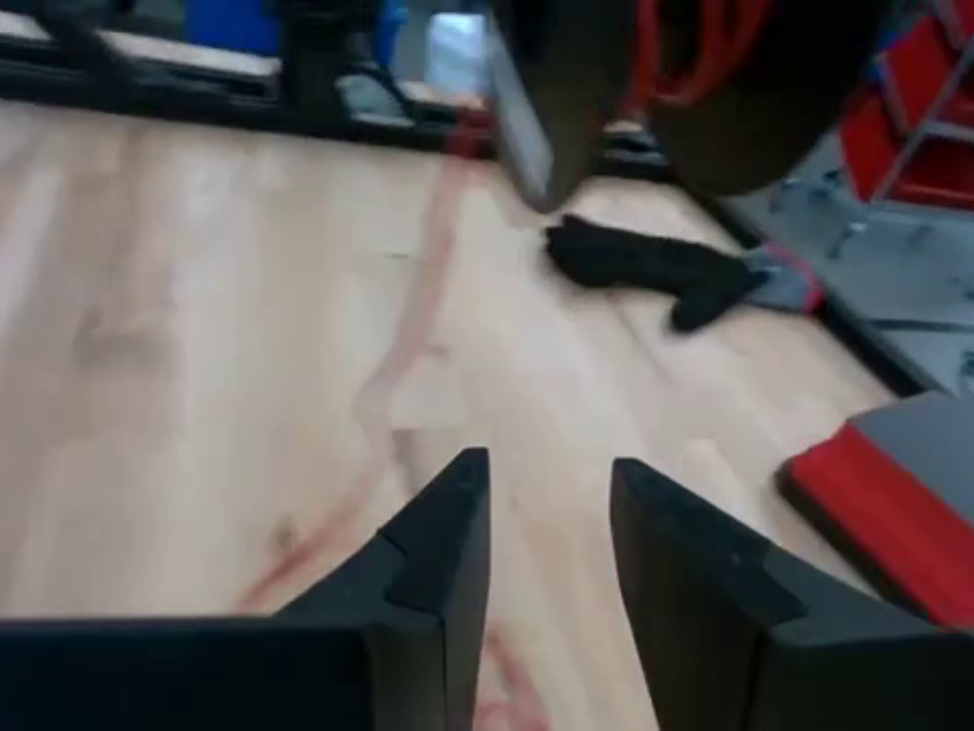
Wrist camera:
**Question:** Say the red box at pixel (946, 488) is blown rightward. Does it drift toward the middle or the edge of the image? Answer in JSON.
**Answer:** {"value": "the edge"}

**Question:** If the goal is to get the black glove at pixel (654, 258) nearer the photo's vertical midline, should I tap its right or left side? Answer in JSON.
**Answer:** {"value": "right"}

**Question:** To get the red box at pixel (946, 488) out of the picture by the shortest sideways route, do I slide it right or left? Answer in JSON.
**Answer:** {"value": "right"}

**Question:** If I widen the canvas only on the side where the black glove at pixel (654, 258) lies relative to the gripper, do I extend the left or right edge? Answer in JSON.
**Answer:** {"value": "right"}

